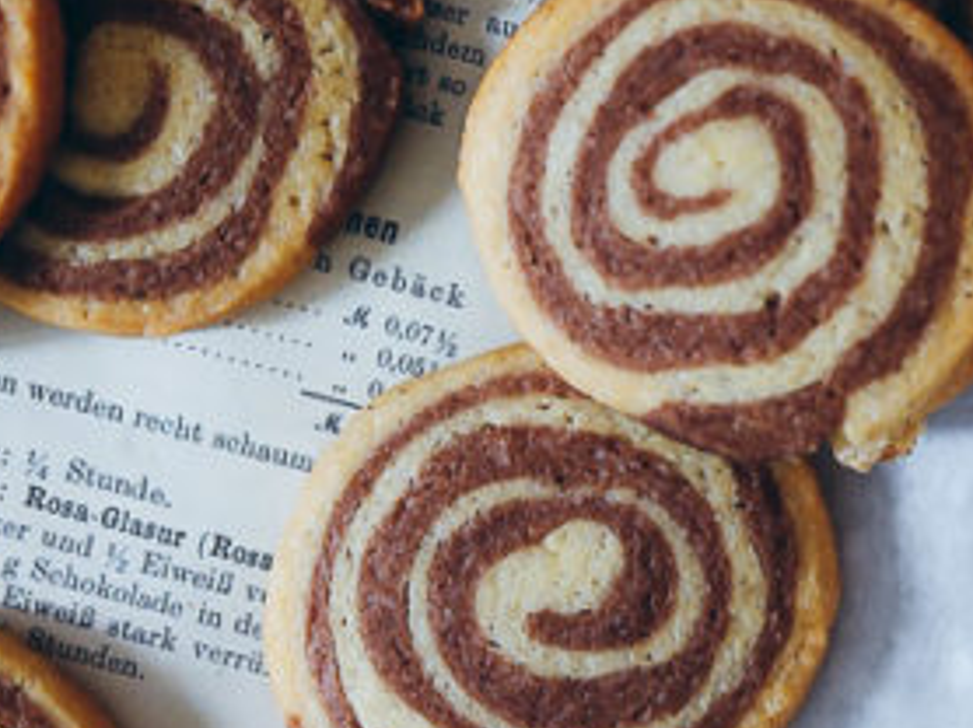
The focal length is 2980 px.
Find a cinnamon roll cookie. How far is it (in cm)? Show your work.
Position in the image: (540, 621)
Endpoints: (267, 621), (834, 610)
Span in the image = √((834 - 267)² + (621 - 610)²) = 567 px
Physical span ≈ 5.9 cm
Depth = focal length × physical span / span in the image = 2980 × 5.9 / 567 = 31.0 cm
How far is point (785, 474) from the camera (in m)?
0.314
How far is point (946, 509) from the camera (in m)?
0.317
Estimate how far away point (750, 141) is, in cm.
30.5
